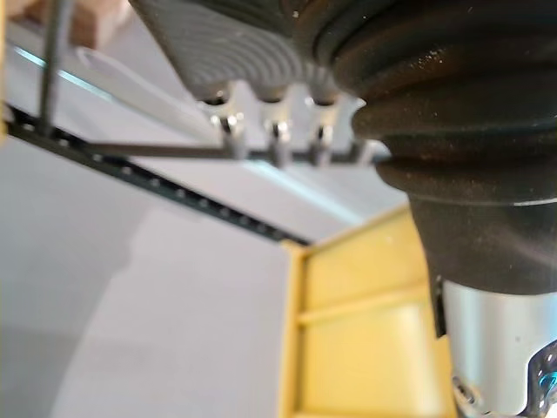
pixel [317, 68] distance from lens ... 8.3 cm
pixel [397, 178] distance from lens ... 7.4 cm
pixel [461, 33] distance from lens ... 4.7 cm
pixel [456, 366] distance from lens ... 10.0 cm
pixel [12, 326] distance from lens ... 53.9 cm
